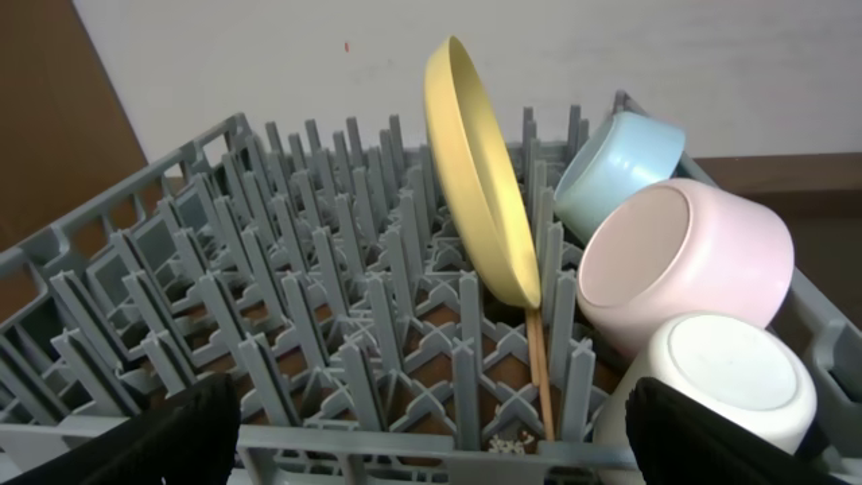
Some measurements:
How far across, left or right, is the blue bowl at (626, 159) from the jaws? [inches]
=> 5.4 inches to the right
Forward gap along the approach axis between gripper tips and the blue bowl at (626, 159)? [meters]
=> 0.236 meters
